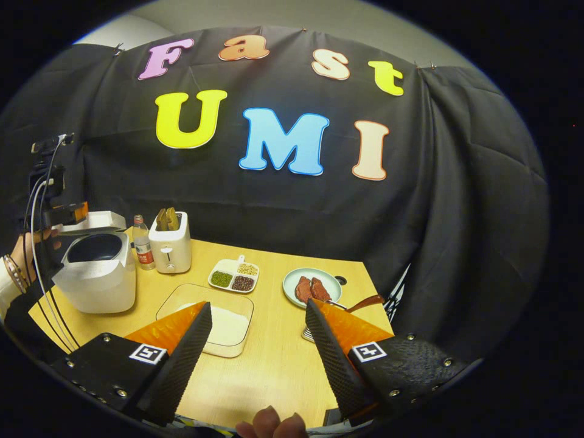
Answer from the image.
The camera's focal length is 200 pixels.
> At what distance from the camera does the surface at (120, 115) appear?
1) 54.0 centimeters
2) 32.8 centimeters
1) 54.0 centimeters
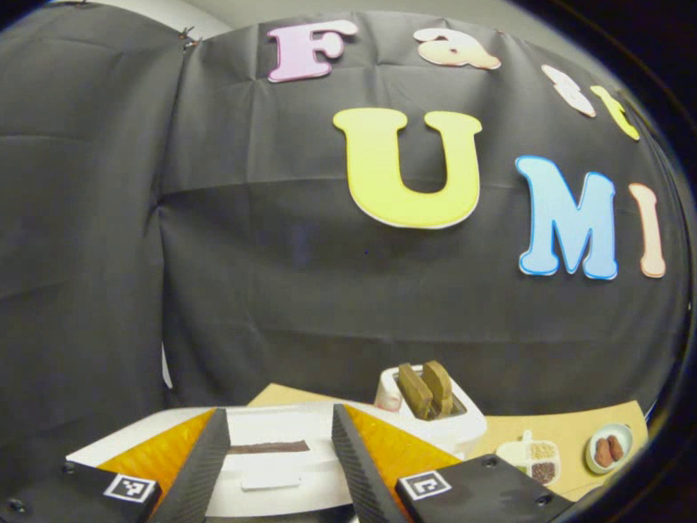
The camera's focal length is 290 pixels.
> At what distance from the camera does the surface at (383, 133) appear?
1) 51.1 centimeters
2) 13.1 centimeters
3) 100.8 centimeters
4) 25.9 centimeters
1) 51.1 centimeters
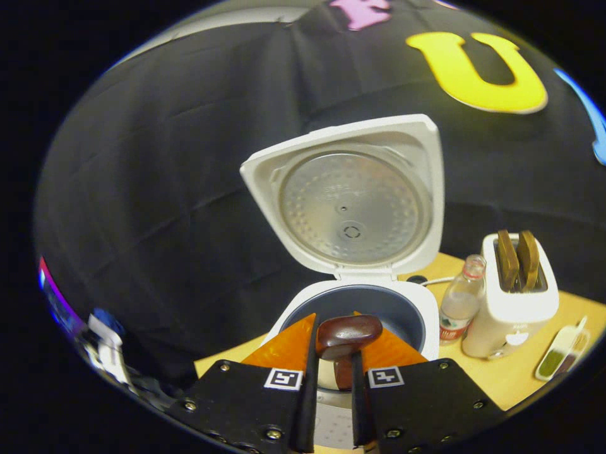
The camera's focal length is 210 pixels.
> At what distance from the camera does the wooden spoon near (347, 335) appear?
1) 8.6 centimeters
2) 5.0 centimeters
1) 8.6 centimeters
